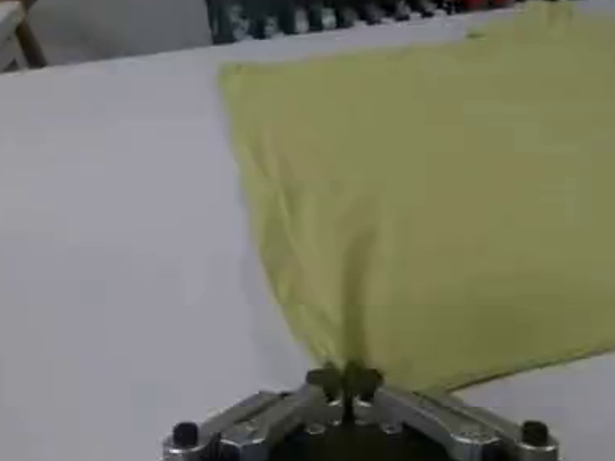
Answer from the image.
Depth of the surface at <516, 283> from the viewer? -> 27.0 cm
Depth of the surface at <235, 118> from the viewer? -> 45.1 cm
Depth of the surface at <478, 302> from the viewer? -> 26.1 cm
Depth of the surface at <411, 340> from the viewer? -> 24.6 cm
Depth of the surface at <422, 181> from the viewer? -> 35.5 cm
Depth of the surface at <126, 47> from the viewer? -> 184.3 cm
